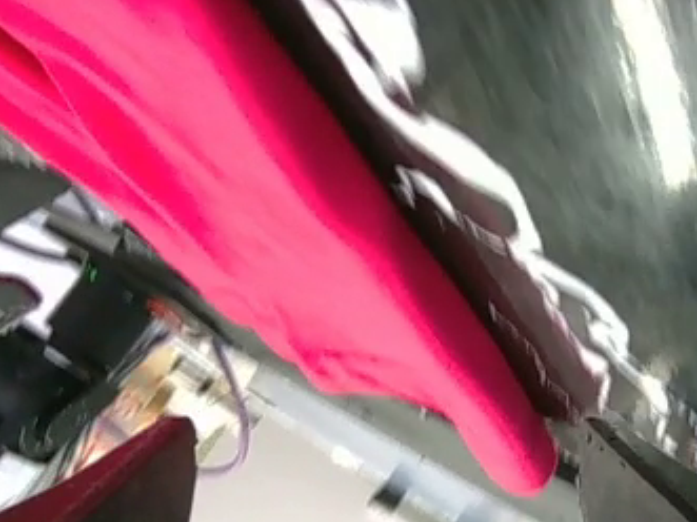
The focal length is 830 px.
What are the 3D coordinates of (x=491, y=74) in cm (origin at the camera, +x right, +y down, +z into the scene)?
(2.0, -2.5, 11.4)

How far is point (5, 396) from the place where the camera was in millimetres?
551

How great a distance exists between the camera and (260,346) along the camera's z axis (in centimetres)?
52.5

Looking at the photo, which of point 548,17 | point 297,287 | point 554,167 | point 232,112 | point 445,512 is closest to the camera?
point 548,17

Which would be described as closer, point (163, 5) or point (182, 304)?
point (163, 5)

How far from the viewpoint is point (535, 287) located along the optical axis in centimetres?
16.9

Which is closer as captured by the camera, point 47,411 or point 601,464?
point 601,464

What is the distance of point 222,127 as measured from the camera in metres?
0.157

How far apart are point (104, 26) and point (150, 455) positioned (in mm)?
75

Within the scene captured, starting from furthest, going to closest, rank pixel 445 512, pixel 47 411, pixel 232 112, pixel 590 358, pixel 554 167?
pixel 445 512 → pixel 47 411 → pixel 590 358 → pixel 232 112 → pixel 554 167

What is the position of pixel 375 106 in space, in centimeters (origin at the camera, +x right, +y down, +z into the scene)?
(0.5, -2.6, 14.4)

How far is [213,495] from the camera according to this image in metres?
2.534

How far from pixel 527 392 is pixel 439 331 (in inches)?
2.64

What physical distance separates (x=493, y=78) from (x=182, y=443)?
0.075 meters

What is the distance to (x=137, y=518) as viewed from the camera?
0.112m

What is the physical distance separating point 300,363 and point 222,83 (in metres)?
0.192

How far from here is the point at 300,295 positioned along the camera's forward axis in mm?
247

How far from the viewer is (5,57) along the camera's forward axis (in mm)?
197

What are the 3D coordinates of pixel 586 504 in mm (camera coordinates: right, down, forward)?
(41, 42, 136)

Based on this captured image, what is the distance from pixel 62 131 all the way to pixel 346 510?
2.446 metres

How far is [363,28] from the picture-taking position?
0.125m

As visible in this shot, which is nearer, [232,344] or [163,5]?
[163,5]

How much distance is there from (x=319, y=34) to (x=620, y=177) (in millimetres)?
53
